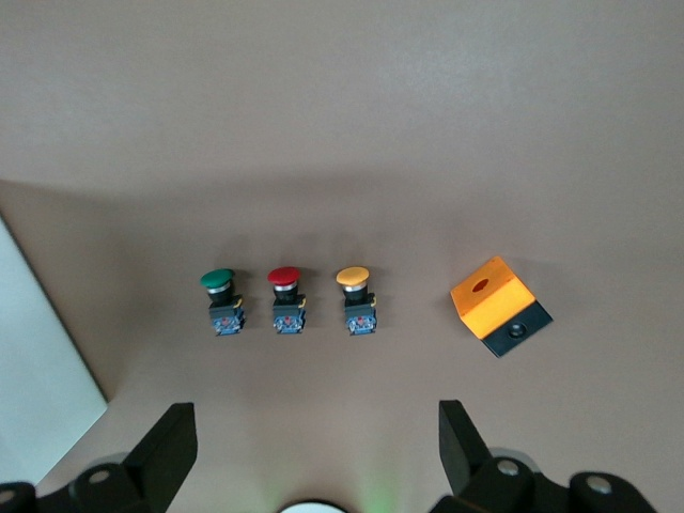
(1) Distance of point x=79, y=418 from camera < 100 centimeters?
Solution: Yes
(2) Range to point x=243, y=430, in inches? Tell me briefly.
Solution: The estimated depth of point x=243, y=430 from the camera is 23.7 inches.
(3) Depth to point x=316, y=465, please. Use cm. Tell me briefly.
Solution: Along the camera's viewing axis, point x=316, y=465 is 61.0 centimeters out.
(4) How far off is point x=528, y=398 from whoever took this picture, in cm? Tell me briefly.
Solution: Along the camera's viewing axis, point x=528, y=398 is 54.4 centimeters out.
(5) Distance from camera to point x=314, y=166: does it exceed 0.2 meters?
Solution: Yes
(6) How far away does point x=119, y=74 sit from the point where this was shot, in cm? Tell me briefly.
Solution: The estimated depth of point x=119, y=74 from the camera is 45.7 centimeters.
